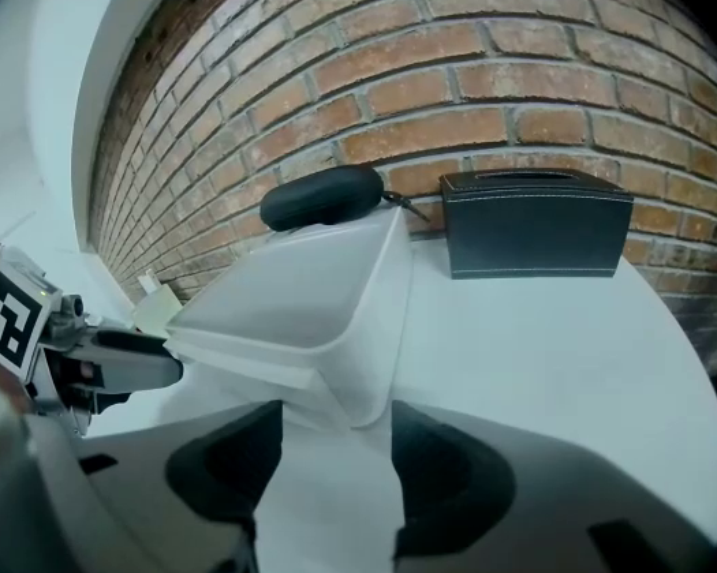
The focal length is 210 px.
Prompt: From where this photo was taken, how far away is point 261,309? Use a full sentence.
Response: The z-distance from the camera to point 261,309 is 12.9cm.

Prompt: Is point 459,419 less than 2.8cm away from where the picture was taken? Return a boolean.
Response: false

Prompt: Estimate how far from the lens point 250,435 is. Use a full sentence.
Response: The range from the camera to point 250,435 is 5.9cm.

Prompt: Which one is farther, camera-wise: point 268,456 or point 328,224? Use a full sentence.
Response: From the camera's viewpoint, the farther of point 268,456 and point 328,224 is point 328,224.

